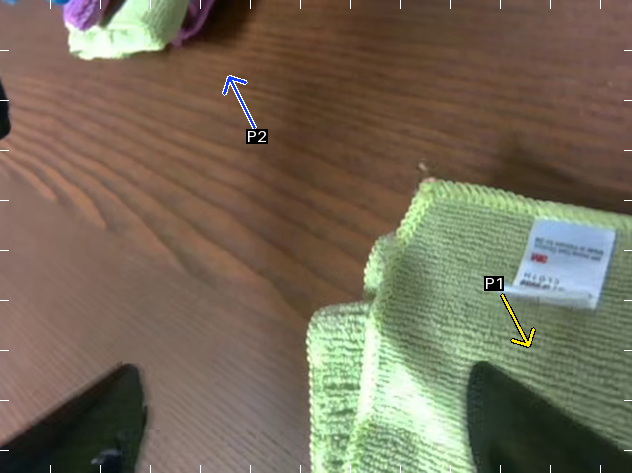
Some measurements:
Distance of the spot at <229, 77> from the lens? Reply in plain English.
From where the picture was taken, the spot at <229, 77> is about 9.8 inches away.
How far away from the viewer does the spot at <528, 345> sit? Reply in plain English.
The estimated depth of the spot at <528, 345> from the camera is 4.6 inches.
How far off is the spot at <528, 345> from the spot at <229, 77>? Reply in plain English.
From the spot at <229, 77> to the spot at <528, 345> it is 7.9 inches.
